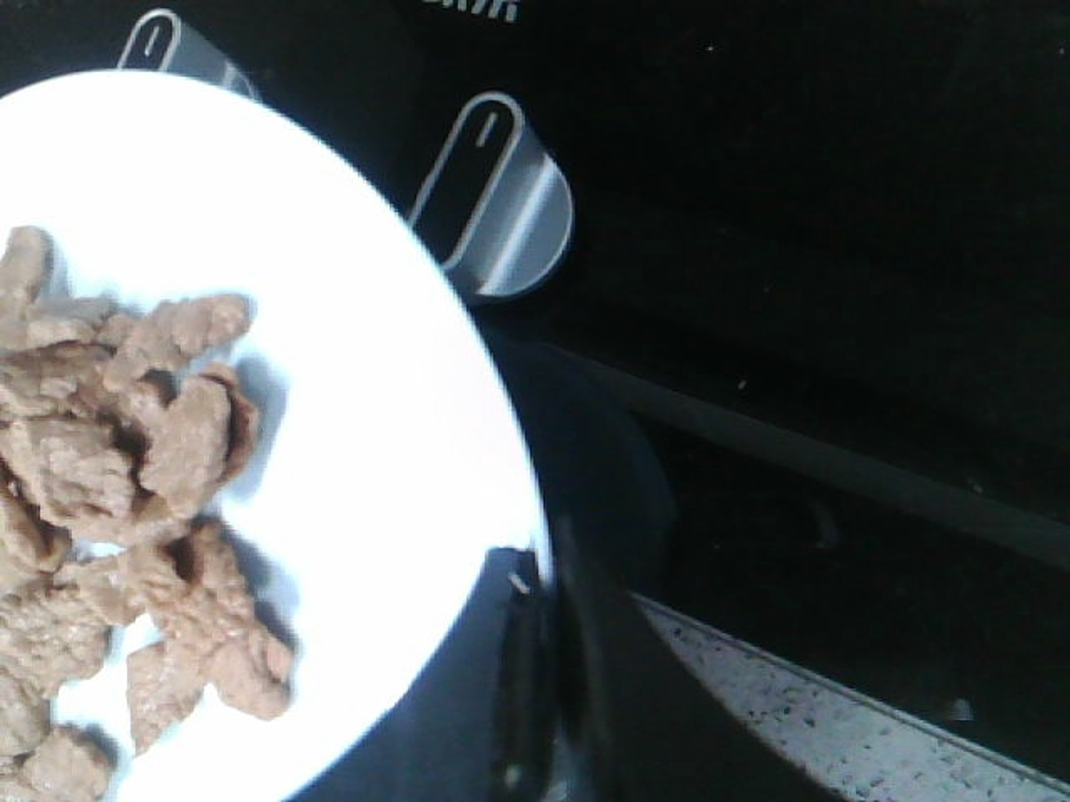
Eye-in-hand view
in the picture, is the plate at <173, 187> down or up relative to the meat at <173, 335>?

up

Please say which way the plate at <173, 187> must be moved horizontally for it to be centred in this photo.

right

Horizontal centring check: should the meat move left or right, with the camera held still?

right

